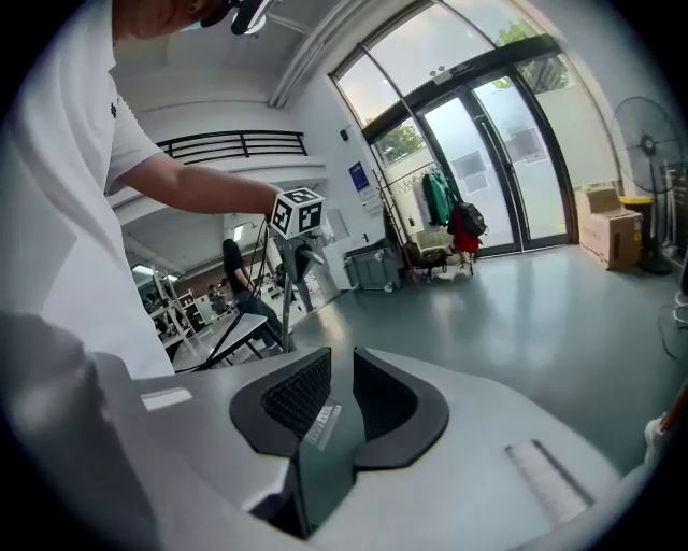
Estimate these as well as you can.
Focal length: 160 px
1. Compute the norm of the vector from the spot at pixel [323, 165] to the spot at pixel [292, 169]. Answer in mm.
691 millimeters
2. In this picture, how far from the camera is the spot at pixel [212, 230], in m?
3.253 meters
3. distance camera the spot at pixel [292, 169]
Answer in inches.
103.0 inches
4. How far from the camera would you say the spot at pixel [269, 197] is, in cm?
29.9 centimeters
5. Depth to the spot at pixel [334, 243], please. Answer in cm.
302.1 centimeters
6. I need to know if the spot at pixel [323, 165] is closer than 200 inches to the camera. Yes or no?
yes
